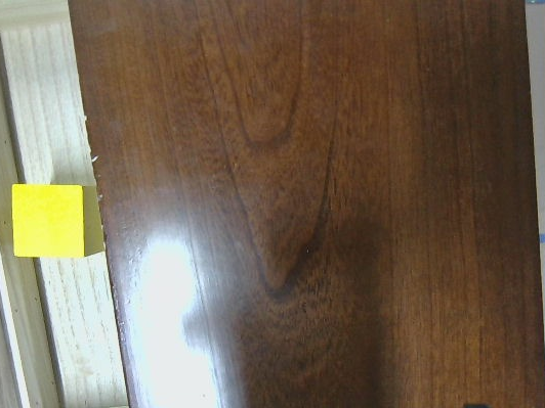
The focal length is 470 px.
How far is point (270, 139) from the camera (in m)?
0.276
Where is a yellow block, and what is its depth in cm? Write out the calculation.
Position in the image: (55, 219)
Edge pixels: (57, 185), (57, 256)
Span in pixels = 256 - 185 = 71 px
Real span ≈ 4.9 cm
Depth = focal length · real span / span in pixels = 470 · 4.9 / 71 = 32.4 cm
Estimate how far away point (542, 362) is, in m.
0.287
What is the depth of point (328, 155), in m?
0.276
